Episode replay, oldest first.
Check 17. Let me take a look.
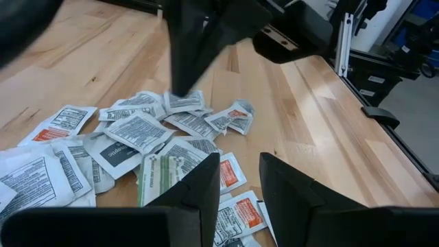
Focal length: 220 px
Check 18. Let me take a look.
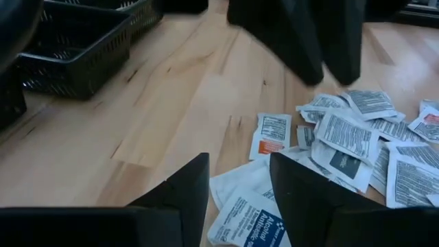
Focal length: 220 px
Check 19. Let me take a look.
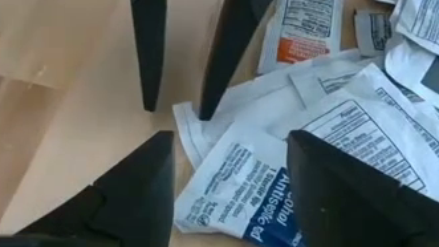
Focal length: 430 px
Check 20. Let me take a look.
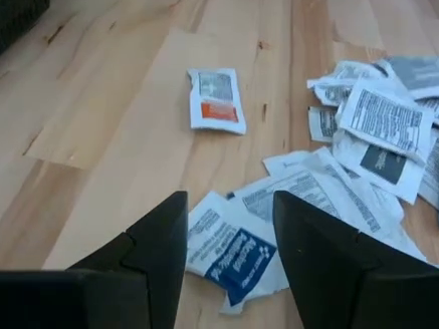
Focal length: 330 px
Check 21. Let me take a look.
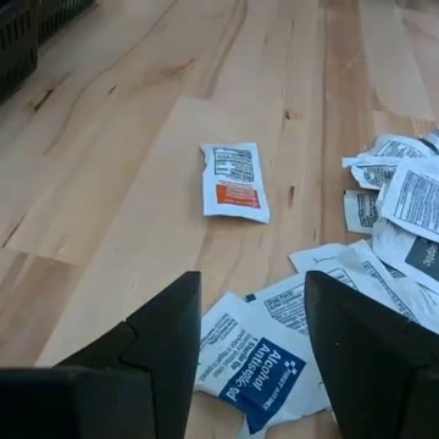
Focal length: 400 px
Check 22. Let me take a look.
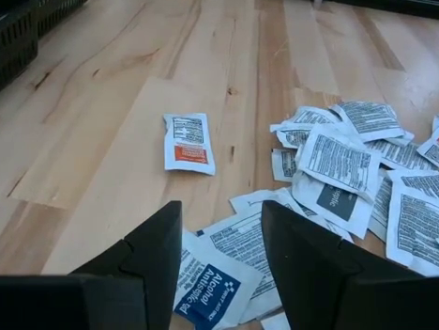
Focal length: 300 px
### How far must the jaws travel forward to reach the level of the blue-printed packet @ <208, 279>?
1.8 centimeters

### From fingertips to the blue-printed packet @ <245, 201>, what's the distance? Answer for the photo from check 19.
3.1 centimeters

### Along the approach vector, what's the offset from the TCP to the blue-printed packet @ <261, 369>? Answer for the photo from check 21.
1.5 centimeters

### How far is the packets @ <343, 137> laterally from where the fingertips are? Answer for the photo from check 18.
Right by 9.4 centimeters

